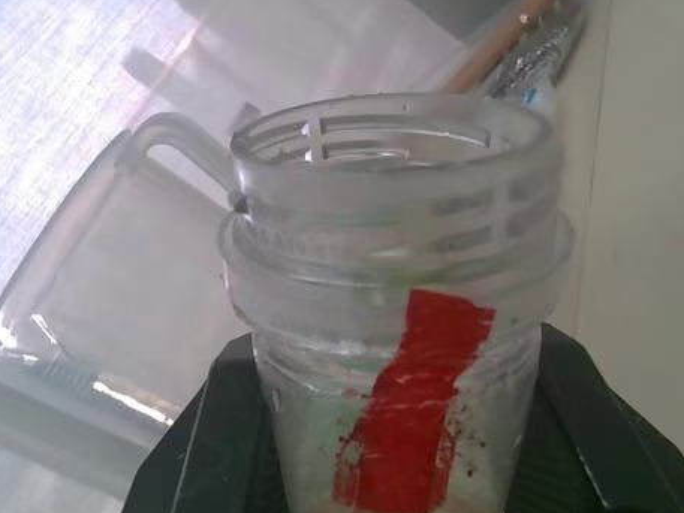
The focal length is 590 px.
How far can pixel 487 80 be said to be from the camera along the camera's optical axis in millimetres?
520

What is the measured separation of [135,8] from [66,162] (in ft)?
0.743

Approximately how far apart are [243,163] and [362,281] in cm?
1.8

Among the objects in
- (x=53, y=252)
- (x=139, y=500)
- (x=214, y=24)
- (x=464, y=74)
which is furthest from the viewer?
(x=214, y=24)

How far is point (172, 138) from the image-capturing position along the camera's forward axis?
1.138 ft

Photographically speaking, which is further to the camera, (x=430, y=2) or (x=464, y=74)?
(x=430, y=2)

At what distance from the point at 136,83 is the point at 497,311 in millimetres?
778

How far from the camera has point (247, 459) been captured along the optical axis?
0.202 feet

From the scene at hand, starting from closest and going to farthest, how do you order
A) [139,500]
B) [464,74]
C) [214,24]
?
[139,500] < [464,74] < [214,24]

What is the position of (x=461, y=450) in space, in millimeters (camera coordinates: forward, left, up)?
(65, -13, -21)

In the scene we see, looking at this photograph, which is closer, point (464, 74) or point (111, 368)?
point (111, 368)

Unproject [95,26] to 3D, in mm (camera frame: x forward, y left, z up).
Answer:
(731, 305, 284)

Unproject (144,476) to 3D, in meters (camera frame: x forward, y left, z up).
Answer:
(0.062, 0.021, -0.024)

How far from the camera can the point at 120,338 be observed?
322mm

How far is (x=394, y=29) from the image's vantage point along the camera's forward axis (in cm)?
89.5

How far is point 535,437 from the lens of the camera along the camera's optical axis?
0.230ft

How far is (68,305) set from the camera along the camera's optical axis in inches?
12.29

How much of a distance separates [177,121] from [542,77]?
0.262m

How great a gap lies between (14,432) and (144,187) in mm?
394

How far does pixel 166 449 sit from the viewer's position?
65 millimetres

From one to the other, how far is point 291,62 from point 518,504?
835 mm

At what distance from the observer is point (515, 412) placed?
6.8 cm
